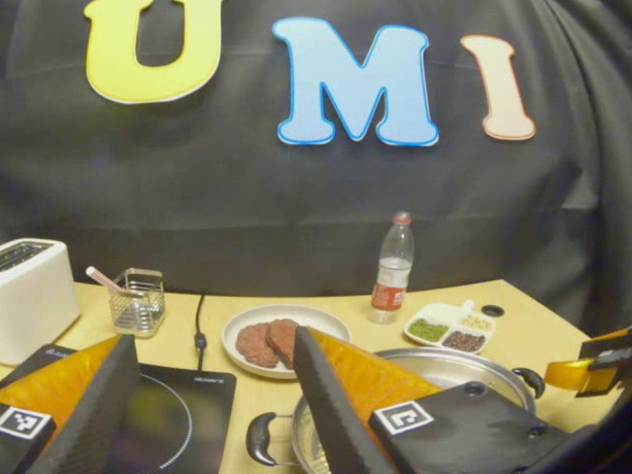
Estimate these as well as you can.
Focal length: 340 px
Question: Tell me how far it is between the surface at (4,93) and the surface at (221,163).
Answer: Straight line: 0.592 m.

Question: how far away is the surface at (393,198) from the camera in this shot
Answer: 0.730 m or so.

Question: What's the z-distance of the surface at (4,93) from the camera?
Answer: 0.438 m from the camera.

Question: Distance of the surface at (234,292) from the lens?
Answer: About 0.722 m from the camera.

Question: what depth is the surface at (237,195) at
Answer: Its depth is about 0.660 m.

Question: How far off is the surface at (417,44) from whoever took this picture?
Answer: It's about 0.644 m away.

